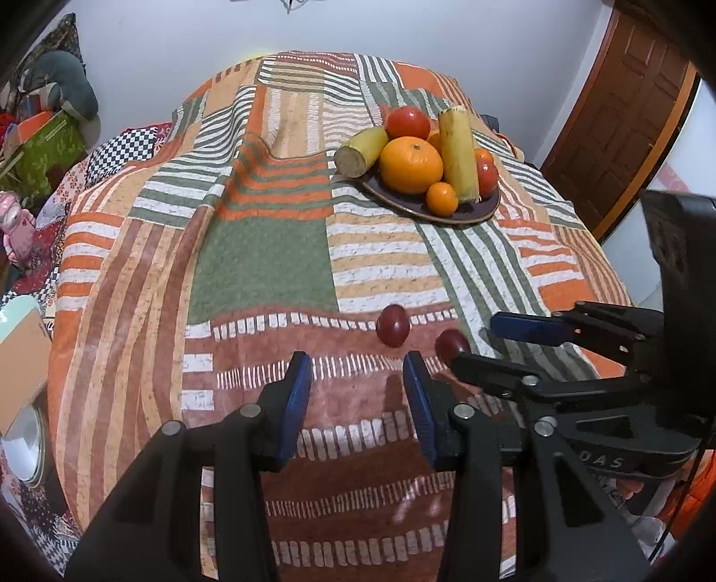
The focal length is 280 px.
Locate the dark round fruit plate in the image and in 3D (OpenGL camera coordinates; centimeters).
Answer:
[425,214], at (6.4, 7.1, -25.4)

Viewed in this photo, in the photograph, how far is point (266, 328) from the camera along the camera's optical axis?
0.518 feet

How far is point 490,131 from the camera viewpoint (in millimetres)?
524

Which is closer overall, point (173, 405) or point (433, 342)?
point (173, 405)

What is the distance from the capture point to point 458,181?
10.07 inches

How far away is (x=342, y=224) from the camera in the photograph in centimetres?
23.5

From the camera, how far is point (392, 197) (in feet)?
0.843

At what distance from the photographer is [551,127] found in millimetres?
1523

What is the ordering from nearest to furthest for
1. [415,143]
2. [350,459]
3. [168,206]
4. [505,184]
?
1. [350,459]
2. [168,206]
3. [415,143]
4. [505,184]

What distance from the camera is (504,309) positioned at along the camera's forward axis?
205 millimetres

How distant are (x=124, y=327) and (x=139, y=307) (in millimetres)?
20

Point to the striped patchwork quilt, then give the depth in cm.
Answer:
(268,250), 20.5 cm

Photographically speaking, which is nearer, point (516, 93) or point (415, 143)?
point (415, 143)

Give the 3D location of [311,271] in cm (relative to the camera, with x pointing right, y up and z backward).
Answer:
(-3.5, 1.3, -20.1)

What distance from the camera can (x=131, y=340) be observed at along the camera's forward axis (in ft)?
0.451

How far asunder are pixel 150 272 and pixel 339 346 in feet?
0.532

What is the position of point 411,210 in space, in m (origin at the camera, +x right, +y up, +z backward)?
(0.049, 0.074, -0.250)

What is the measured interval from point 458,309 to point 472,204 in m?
0.158

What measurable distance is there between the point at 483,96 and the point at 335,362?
183.6 cm
